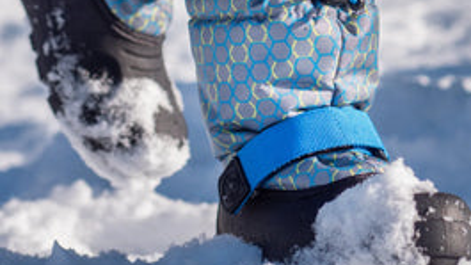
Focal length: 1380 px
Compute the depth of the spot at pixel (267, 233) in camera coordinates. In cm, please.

From the viewpoint of this photo, the spot at pixel (267, 233) is 86.4 centimeters away.

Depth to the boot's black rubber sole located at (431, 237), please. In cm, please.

Seen from the camera, the boot's black rubber sole located at (431, 237) lies at a depth of 79.9 centimeters.

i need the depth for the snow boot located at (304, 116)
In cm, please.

The camera is separated from the snow boot located at (304, 116) by 89.1 centimeters.

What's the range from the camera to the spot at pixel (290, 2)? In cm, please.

The camera depth at the spot at pixel (290, 2) is 90.4 centimeters.

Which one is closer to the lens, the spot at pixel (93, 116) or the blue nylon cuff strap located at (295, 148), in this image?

Of the spot at pixel (93, 116) and the blue nylon cuff strap located at (295, 148), the one in front from the camera's view is the blue nylon cuff strap located at (295, 148).

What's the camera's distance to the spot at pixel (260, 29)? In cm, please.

Along the camera's viewing axis, the spot at pixel (260, 29) is 89.9 centimeters out.

